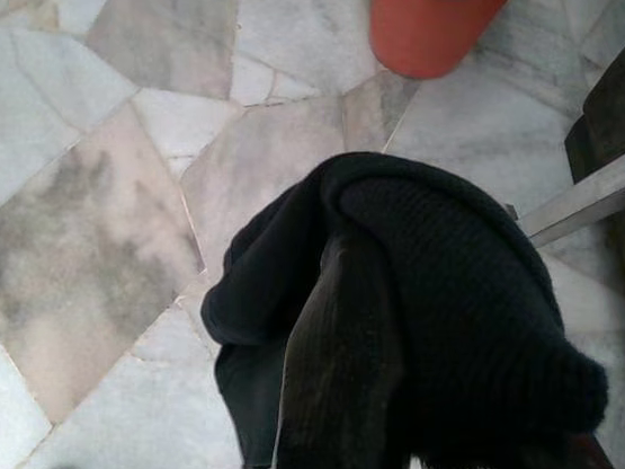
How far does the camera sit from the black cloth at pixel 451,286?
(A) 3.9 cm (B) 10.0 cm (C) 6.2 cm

C

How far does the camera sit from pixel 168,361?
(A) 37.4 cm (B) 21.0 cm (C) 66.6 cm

C

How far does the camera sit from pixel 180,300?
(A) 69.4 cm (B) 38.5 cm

A

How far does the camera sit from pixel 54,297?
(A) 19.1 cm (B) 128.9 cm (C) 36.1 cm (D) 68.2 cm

D

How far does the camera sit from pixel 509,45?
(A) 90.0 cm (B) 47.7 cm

A

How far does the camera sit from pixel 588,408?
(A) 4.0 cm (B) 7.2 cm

B

